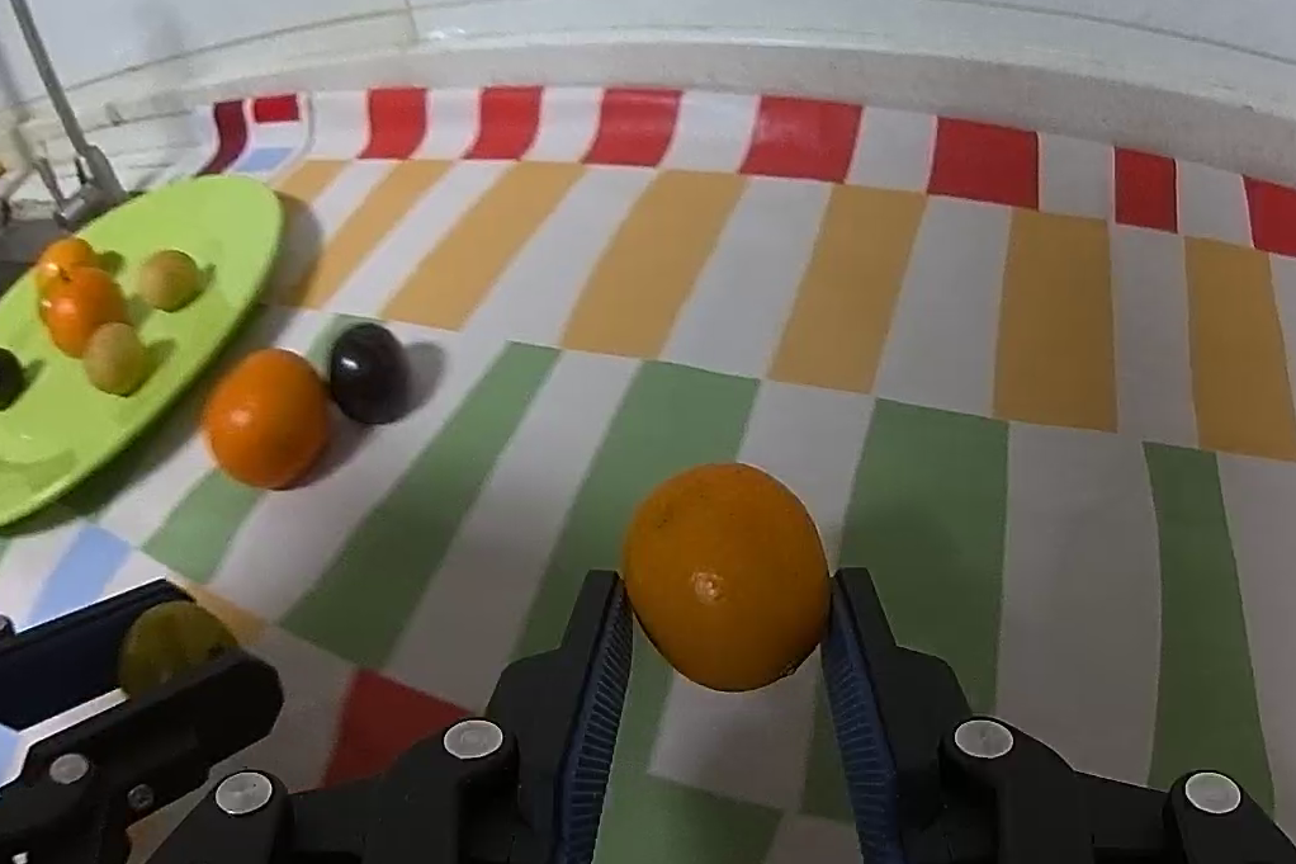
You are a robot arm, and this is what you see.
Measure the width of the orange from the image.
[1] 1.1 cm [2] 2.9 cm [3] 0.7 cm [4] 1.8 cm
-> [2] 2.9 cm
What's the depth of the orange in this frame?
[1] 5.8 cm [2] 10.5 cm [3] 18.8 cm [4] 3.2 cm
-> [2] 10.5 cm
